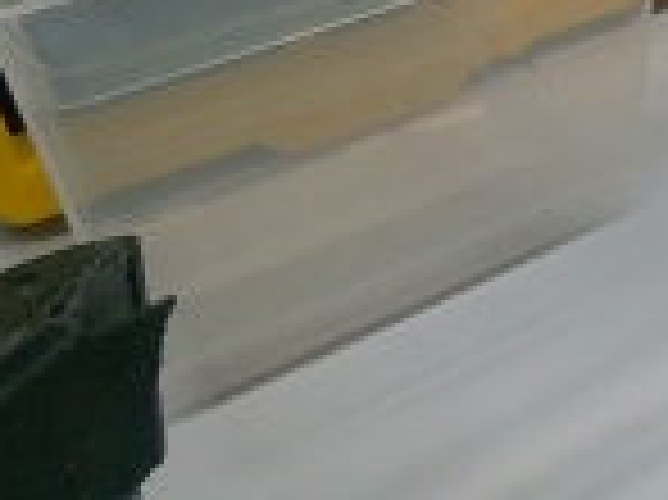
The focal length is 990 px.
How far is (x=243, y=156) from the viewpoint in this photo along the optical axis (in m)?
0.176

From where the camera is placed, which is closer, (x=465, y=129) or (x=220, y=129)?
(x=220, y=129)

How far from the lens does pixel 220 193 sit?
179 millimetres

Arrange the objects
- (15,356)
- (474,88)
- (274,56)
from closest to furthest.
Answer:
(15,356) → (274,56) → (474,88)

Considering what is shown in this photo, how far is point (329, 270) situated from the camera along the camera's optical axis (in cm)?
20.5

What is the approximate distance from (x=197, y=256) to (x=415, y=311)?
0.197 ft

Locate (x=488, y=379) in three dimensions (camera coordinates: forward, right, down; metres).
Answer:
(0.208, 0.033, 0.027)

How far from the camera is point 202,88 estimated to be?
6.44 inches

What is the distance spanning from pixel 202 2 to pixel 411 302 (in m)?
0.105

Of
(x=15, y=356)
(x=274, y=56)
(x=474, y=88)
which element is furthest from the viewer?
(x=474, y=88)

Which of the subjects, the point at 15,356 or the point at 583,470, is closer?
the point at 15,356

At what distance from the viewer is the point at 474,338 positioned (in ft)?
0.714

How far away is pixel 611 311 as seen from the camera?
217 millimetres

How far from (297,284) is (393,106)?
1.71 inches

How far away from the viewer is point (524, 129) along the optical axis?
199mm

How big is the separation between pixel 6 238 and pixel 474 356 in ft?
0.413

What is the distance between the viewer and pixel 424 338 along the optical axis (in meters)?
0.220

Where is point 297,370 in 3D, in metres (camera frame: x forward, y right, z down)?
(0.220, -0.007, 0.026)

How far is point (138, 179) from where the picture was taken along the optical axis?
0.169 meters

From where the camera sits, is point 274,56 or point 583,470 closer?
point 274,56

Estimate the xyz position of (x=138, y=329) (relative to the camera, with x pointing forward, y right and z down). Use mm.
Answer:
(92, -16, 7)

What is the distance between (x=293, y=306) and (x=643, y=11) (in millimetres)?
93

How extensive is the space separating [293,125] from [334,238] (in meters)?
0.031
